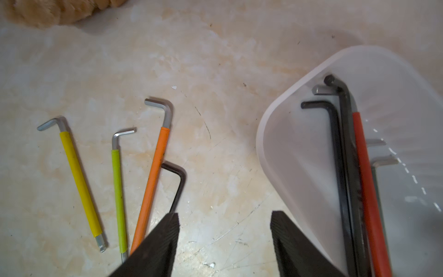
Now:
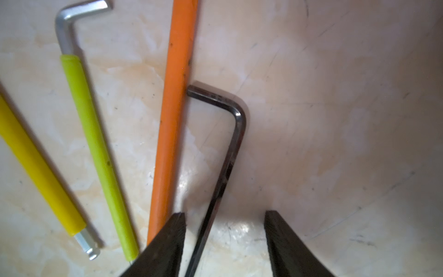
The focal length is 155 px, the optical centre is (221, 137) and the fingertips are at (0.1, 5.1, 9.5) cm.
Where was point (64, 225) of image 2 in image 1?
[91, 230]
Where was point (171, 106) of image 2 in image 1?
[153, 172]
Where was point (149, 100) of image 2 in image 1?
[145, 168]
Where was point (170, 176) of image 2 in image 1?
[149, 204]
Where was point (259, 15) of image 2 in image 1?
[192, 137]
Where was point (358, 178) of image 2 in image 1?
[236, 207]
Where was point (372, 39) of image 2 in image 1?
[235, 148]
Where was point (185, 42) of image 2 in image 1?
[163, 145]
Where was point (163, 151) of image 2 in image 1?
[147, 192]
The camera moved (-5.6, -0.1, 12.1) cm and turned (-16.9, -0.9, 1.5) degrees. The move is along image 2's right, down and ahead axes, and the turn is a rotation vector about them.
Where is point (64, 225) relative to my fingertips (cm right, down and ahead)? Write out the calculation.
Match in image 1: (91, 230)
Lens distortion: small
Without the rotation = (91, 230) rotated by (16.9, 0.9, -1.5) degrees = (112, 178)
Disparity in x = 112 − 64 = 48 px
Pixels from centre = 112 − 221 = -109 px
Depth = (focal length × move right − pixels from centre × move ahead) / disparity = (155 × (-5.6) − (-109) × 12.1) / 48 = (-868 − (-1318.9)) / 48 = 450.9 / 48 = 9.4 cm
Right of the camera ≈ -9.6 cm
Down from the camera ≈ 5.0 cm
Offset = (right, down, depth) − fingertips = (-9.6, 5.0, 9.4) − (0.1, 5.1, 9.5) = (-9.7, -0.1, -0.1) cm
If I closed now, would that point be between the fingertips? no
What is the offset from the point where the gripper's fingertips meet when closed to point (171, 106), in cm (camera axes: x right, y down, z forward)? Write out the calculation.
Match in image 1: (153, 172)
Lens distortion: small, but non-square pixels can throw off triangulation
Depth by eye ≈ 8.3 cm
Right of the camera ≈ -2.7 cm
Down from the camera ≈ -1.5 cm
Offset = (right, down, depth) − fingertips = (-2.7, -1.5, 8.3) − (0.1, 5.1, 9.5) = (-2.8, -6.6, -1.2) cm
If I closed now, would that point be between the fingertips? no
